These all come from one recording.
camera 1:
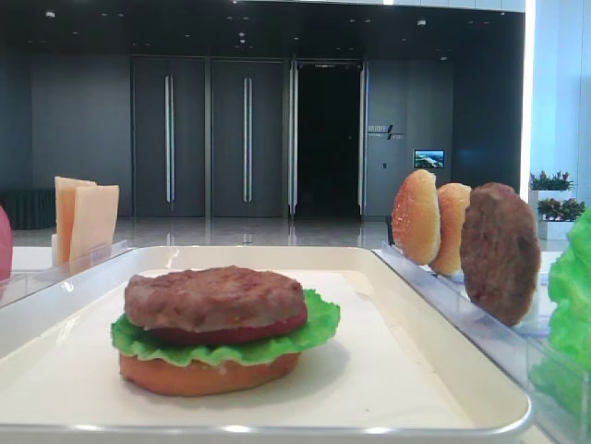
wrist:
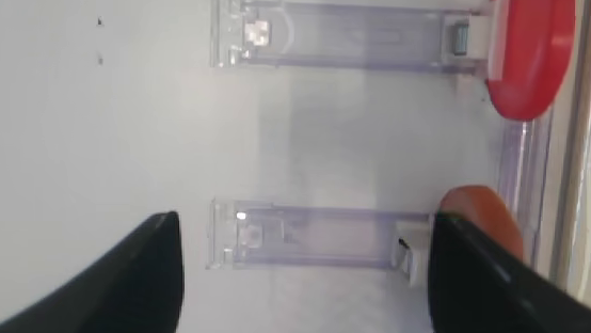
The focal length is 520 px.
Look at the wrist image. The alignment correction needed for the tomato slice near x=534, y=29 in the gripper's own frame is 10.0 cm right and 2.1 cm up.
